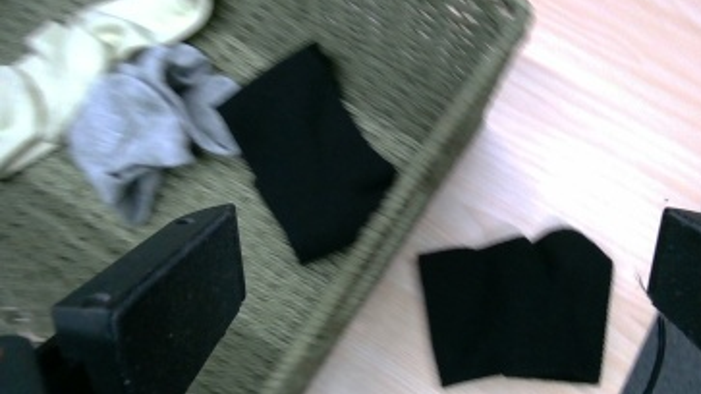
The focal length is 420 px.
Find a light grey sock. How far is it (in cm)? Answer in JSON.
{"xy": [149, 109], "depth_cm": 26.8}
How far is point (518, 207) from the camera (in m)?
0.29
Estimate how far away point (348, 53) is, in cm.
31.1
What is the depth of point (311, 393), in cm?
26.3
